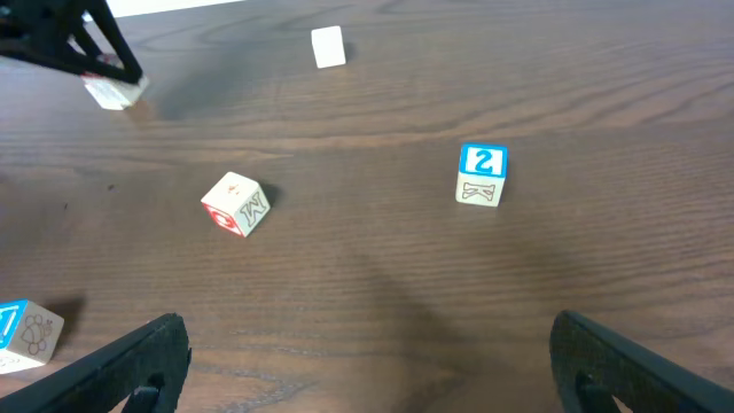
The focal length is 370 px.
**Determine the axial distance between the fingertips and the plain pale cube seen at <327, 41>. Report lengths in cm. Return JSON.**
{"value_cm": 34.9}

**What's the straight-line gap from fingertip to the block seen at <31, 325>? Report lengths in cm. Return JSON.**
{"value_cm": 23.5}

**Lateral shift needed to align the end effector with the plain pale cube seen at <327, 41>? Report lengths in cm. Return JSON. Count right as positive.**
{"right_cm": -4.0}

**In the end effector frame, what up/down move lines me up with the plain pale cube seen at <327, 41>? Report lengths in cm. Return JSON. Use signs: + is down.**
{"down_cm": -6.5}

